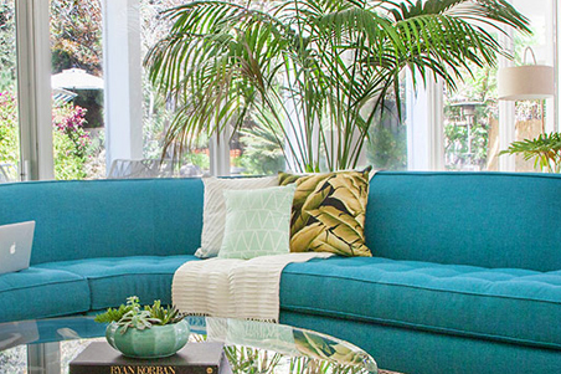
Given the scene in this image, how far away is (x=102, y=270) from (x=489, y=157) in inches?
216

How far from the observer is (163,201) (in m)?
3.82

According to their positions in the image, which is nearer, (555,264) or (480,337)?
(480,337)

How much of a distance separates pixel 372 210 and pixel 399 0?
3331 mm

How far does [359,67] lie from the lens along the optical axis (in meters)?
3.89

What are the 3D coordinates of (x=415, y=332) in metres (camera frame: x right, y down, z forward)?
(0.40, 0.44, 2.61)

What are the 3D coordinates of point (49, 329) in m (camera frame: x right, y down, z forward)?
(-0.60, 0.37, 2.09)

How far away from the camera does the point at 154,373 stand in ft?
5.05

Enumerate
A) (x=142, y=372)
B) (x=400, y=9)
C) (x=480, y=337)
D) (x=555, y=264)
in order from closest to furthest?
(x=142, y=372)
(x=480, y=337)
(x=555, y=264)
(x=400, y=9)

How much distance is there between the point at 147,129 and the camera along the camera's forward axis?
4.65 metres

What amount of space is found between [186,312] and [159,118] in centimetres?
187

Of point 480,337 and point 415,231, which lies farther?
point 415,231

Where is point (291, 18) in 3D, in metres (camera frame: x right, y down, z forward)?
(0.04, -0.82, 4.13)

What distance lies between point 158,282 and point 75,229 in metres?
0.62

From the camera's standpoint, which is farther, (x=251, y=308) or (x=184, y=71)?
(x=184, y=71)

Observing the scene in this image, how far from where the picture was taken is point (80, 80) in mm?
4336

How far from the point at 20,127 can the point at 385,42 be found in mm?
1828

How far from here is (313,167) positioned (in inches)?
160

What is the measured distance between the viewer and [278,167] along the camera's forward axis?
5403 millimetres

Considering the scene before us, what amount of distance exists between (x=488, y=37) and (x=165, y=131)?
1.88m

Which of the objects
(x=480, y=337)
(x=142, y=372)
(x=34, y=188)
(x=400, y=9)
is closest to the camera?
(x=142, y=372)

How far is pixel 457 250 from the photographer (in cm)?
317

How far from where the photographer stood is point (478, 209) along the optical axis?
315 centimetres
